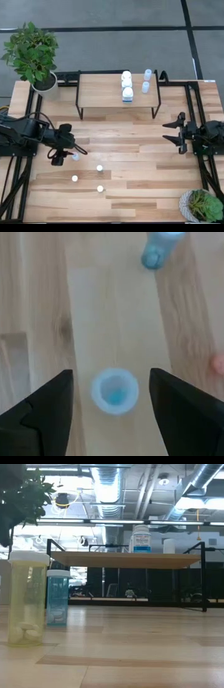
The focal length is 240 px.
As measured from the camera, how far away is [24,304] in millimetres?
226

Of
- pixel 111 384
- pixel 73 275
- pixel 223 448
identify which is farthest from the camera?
pixel 73 275

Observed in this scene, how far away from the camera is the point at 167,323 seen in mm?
240

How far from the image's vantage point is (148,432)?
220 mm

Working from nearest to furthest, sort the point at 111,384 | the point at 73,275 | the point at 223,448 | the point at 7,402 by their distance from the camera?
1. the point at 223,448
2. the point at 111,384
3. the point at 7,402
4. the point at 73,275

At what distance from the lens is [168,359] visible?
0.766 feet

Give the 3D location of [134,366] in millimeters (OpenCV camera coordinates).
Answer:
(20, 20, 229)

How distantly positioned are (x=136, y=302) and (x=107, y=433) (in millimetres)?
126

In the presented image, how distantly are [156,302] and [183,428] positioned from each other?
0.586 feet

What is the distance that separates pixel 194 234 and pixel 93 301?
0.13 m

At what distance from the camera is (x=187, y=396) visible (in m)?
0.08

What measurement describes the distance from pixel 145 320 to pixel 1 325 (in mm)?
138

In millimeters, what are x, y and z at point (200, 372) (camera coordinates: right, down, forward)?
(83, 27, 235)

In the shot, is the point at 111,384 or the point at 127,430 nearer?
the point at 111,384

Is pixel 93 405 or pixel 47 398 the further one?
pixel 93 405

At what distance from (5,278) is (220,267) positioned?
22.0 centimetres

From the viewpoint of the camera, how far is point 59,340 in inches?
8.81

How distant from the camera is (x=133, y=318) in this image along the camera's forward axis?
0.24m

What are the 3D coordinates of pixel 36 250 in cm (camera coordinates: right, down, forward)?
(-7.8, -9.6, 23.7)

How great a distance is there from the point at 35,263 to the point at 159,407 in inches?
7.83

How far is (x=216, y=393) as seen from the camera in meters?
0.23

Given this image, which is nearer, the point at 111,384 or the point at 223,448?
the point at 223,448

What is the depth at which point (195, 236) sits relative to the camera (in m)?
0.26
